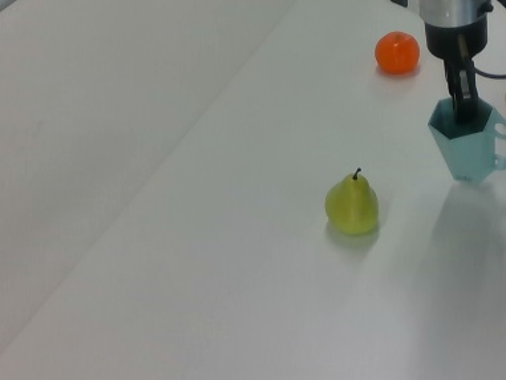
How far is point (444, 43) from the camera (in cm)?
96.7
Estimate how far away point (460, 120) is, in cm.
106.7
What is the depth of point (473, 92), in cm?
98.5
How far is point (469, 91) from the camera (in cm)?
100.0
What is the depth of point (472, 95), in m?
0.98
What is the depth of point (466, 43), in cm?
96.3
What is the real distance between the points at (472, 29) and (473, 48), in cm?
2.8
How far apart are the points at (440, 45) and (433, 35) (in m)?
0.01
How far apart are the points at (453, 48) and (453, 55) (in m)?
0.01
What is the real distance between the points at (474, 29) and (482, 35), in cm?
2.1
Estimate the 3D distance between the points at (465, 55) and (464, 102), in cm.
6.1
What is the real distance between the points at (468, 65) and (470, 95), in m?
0.04
